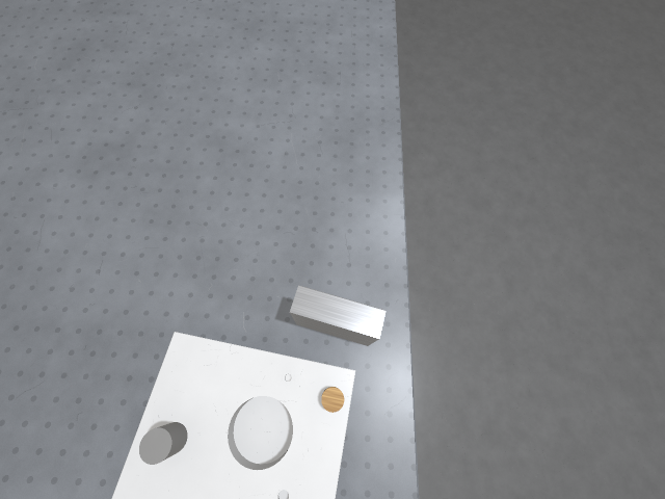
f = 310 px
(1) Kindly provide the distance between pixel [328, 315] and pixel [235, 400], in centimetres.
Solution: 11.0 cm
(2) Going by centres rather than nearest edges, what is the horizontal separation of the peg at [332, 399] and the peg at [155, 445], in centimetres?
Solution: 13.2 cm
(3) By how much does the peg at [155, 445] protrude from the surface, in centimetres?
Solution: 2.8 cm
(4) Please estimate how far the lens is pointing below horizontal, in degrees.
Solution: 69°
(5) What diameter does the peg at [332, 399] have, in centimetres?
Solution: 1.9 cm
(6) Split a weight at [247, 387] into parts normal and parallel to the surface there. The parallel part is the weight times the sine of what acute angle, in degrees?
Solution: 0°
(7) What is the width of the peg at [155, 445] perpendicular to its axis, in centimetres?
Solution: 2.3 cm
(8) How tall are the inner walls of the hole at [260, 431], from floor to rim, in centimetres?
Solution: 1.7 cm
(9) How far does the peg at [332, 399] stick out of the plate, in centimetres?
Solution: 1.1 cm
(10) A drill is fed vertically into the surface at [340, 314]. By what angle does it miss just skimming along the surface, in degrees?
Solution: 90°
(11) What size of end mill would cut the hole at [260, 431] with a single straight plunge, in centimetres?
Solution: 5.3 cm
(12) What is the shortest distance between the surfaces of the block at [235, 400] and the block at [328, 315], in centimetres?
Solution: 2.6 cm
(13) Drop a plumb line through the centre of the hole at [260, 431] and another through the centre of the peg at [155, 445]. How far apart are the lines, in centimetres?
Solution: 7.0 cm
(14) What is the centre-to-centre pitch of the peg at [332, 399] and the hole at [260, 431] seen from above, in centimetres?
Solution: 6.4 cm
